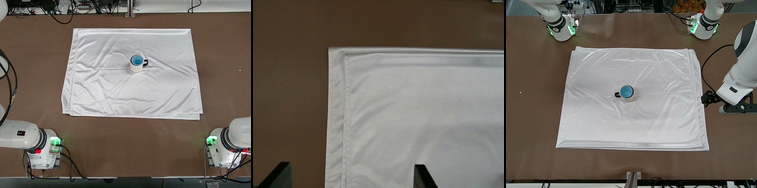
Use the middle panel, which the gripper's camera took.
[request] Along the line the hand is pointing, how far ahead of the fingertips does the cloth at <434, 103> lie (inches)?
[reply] 14.0 in
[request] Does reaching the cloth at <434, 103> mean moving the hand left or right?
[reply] right
